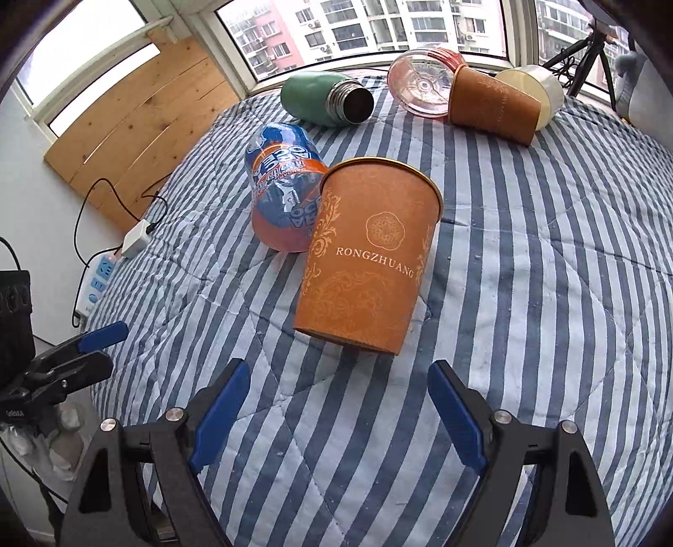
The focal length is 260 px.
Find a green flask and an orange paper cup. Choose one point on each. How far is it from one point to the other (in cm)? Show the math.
Green flask: pixel (324, 100), depth ≈ 23.0 cm
Orange paper cup: pixel (370, 256), depth ≈ 10.3 cm
Gap in the image plane ≈ 19.9 cm
Depth gap = 23.0 − 10.3 = 12.7 cm
Distance = √(gap in the image plane² + depth gap²) = √(19.9² + 12.7²) = 23.6 cm
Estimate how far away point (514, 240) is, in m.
0.14
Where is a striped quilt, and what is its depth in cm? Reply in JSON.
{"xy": [525, 294], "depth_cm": 12.8}
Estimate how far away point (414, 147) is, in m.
0.21
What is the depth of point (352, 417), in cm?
13.1
